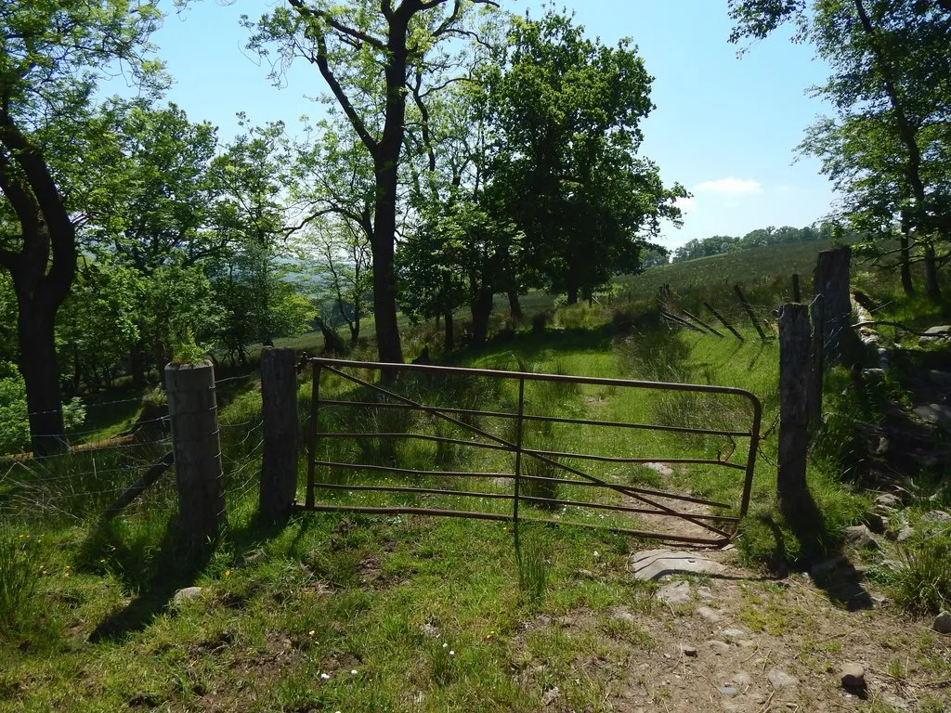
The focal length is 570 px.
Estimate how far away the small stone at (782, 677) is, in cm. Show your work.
Endpoints: (768, 671), (797, 685)
True span ~ 18.4 cm
Apparent span = sqrt((797 - 768)**2 + (685 - 671)**2) = 32 px
Distance = focal length * true span / apparent span = 570 * 18.4 / 32 = 327.8 cm
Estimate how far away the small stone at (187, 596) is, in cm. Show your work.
Endpoints: (172, 600), (204, 591)
True span ~ 23.8 cm
Apparent span = sqrt((204 - 172)**2 + (600 - 591)**2) = 33 px
Distance = focal length * true span / apparent span = 570 * 23.8 / 33 = 411.1 cm
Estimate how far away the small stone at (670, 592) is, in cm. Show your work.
Endpoints: (654, 594), (690, 592)
True span ~ 26.6 cm
Apparent span = sqrt((690 - 654)**2 + (594 - 592)**2) = 36 px
Distance = focal length * true span / apparent span = 570 * 26.6 / 36 = 421.2 cm
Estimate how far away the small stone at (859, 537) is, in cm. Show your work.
Endpoints: (844, 536), (878, 543)
True span ~ 28.7 cm
Apparent span = sqrt((878 - 844)**2 + (543 - 536)**2) = 35 px
Distance = focal length * true span / apparent span = 570 * 28.7 / 35 = 467.4 cm
